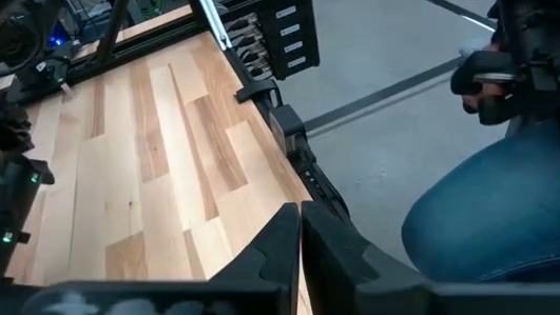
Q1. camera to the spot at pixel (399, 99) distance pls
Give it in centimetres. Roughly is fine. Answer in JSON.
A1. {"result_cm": 167}

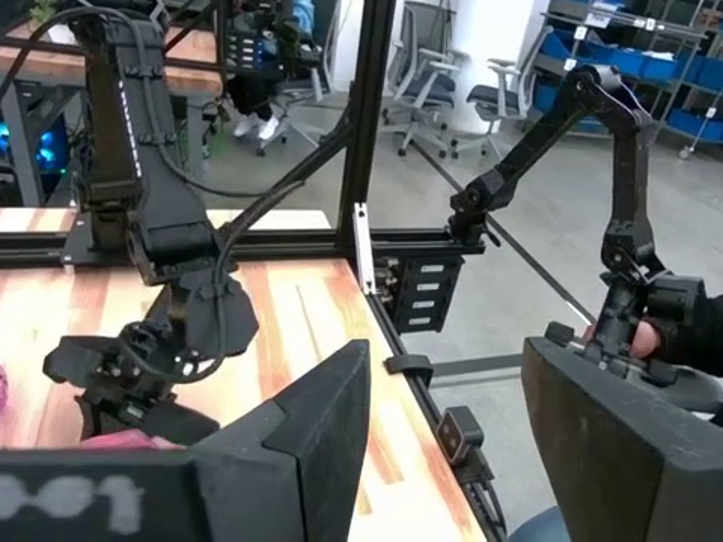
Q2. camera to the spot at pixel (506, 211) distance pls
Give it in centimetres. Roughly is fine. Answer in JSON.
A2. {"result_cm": 336}

